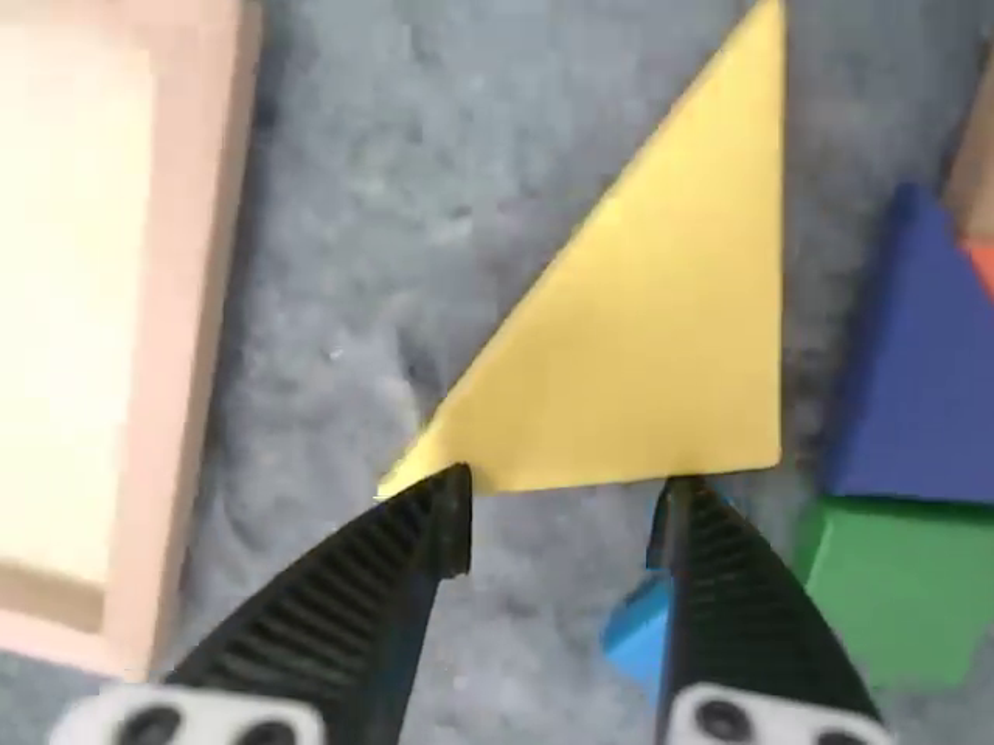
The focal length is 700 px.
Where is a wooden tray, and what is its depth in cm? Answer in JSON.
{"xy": [126, 93], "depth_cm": 10.2}
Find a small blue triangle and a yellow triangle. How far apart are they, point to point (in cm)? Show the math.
Small blue triangle: pixel (912, 433), depth ≈ 11.1 cm
Yellow triangle: pixel (632, 368), depth ≈ 11.1 cm
Difference in the image plane ≈ 4.5 cm
Depth difference = 11.1 - 11.1 = 0.0 cm
Distance = √(difference in the image plane² + depth difference²) = √(4.5² + 0.0²) = 4.5 cm
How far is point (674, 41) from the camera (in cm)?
9.9
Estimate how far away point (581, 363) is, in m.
0.111
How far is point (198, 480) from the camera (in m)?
0.131
